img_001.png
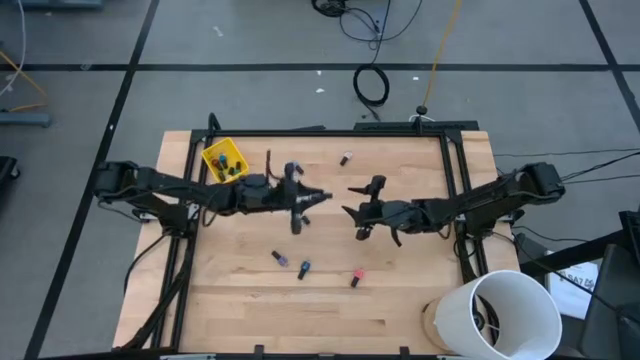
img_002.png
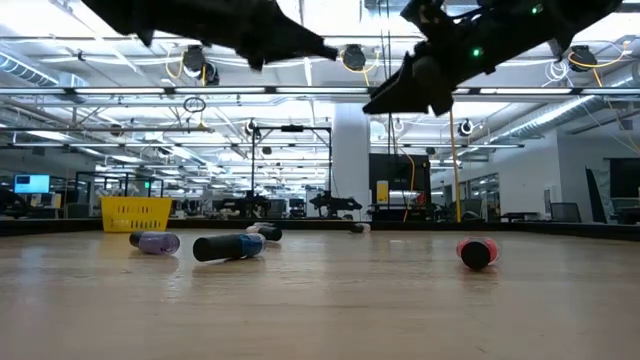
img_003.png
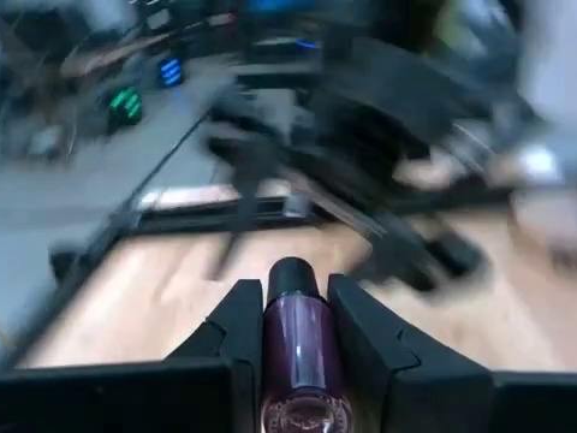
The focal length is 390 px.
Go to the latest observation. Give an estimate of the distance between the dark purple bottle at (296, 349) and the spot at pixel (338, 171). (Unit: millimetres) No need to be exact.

~158 mm

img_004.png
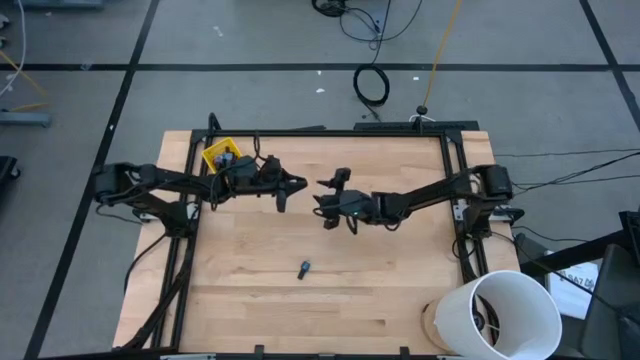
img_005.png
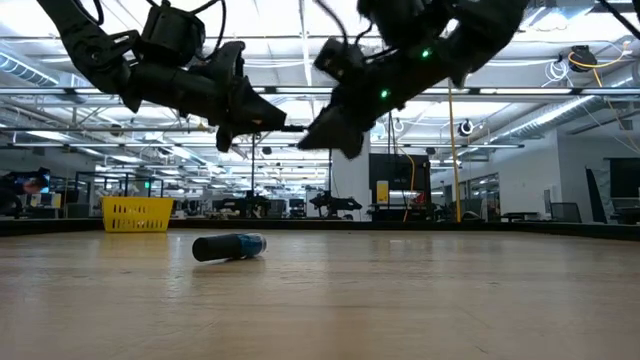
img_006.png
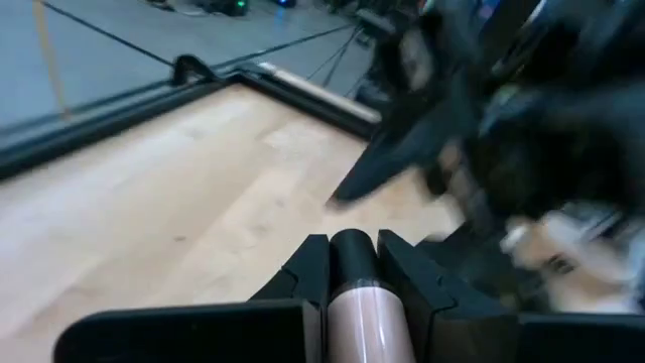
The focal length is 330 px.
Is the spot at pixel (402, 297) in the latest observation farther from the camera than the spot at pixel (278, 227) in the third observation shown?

no

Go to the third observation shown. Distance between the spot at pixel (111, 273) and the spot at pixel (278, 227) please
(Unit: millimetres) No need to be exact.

~254 mm

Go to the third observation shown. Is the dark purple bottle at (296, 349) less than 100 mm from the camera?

yes

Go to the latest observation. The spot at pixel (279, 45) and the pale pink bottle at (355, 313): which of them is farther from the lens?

the spot at pixel (279, 45)

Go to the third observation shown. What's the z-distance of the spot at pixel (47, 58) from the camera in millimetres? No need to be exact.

~3613 mm

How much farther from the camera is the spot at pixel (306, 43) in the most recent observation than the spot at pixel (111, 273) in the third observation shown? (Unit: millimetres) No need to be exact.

3871 mm

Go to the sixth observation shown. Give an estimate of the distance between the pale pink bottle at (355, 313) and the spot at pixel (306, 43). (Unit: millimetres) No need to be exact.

~4765 mm

